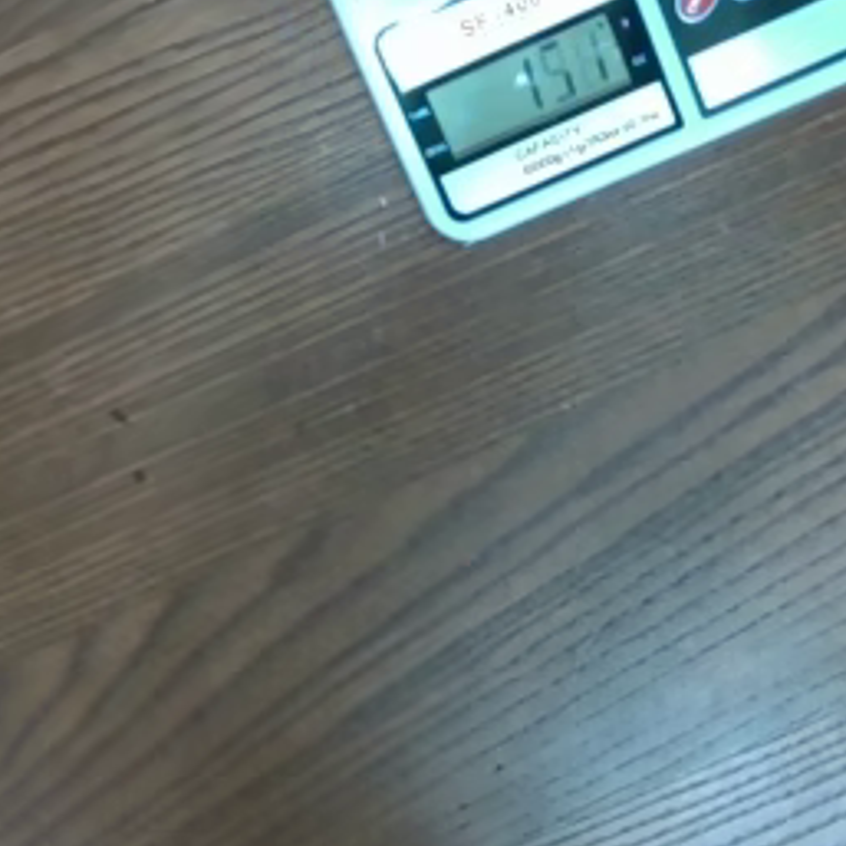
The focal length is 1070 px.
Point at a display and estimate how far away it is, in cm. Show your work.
Location: (561, 70)
Opposite edges: (441, 124), (617, 49)
Apparent span = √((617 - 441)² + (124 - 49)²) = 191 px
Actual span ≈ 5.1 cm
Distance = focal length · actual span / apparent span = 1070 · 5.1 / 191 = 28.6 cm
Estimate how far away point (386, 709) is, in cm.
33.1
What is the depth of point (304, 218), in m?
0.31
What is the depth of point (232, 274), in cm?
31.5
